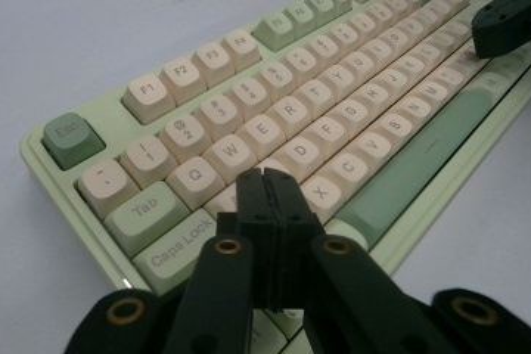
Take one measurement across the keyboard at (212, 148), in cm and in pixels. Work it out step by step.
Physical size: about 23.7 cm
Edge pixels: (28, 165), (511, 121)
Size in the image = sqrt((511 - 28)^2 + (165 - 121)^2) = 485 px
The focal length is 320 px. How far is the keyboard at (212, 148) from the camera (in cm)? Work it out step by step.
Depth = focal length * physical size / size in the image = 320 * 23.7 / 485 = 15.6 cm
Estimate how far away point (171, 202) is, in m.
0.119
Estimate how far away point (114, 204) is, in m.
0.119
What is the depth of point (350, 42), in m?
0.179
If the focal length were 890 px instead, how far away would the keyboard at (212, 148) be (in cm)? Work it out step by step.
Depth = focal length * physical size / size in the image = 890 * 23.7 / 485 = 43.5 cm
